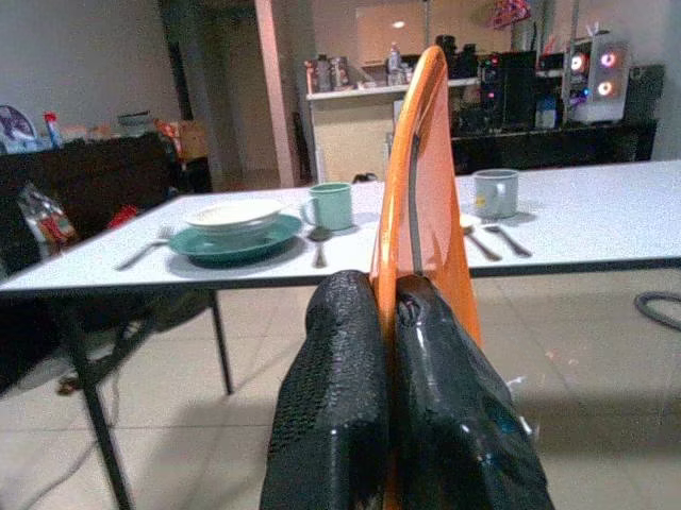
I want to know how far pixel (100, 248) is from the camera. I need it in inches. 32.4 inches.
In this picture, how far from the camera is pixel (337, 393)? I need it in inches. 2.4 inches.
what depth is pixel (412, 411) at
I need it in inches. 2.4 inches.
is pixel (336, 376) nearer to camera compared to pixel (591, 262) Yep.
